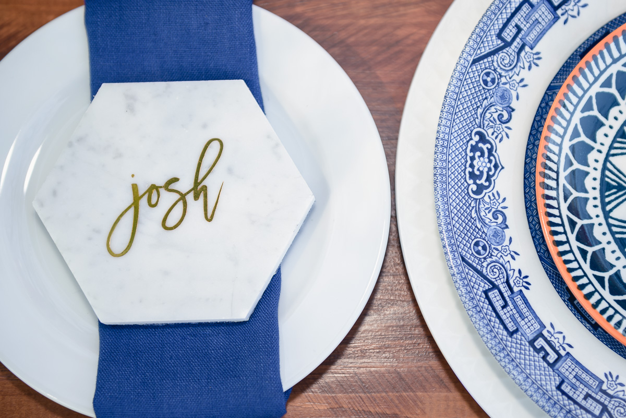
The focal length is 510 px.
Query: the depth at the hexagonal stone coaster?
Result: 8.1 inches
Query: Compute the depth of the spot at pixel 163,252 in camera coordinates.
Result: 8.0 inches
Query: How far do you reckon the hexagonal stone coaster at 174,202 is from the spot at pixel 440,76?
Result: 4.8 inches
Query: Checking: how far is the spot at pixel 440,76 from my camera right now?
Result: 8.2 inches
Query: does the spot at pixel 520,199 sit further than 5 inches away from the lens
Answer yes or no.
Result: yes
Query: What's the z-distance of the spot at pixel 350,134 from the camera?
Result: 8.2 inches
